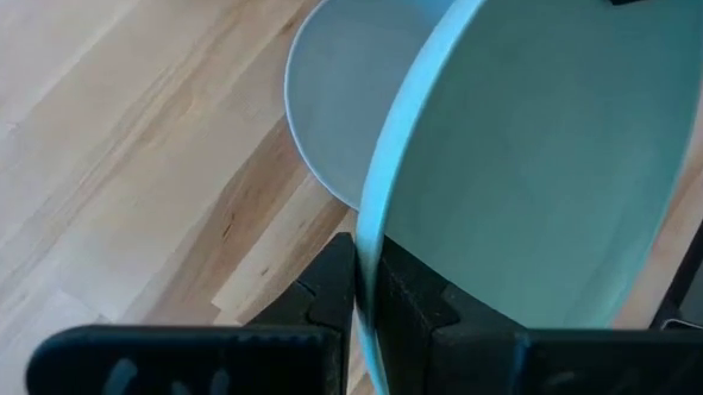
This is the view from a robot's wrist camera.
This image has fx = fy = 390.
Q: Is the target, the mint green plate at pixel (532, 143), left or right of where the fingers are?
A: right
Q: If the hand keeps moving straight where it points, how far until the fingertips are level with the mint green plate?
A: 0.052 m
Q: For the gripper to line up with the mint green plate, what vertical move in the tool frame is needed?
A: 0.019 m up
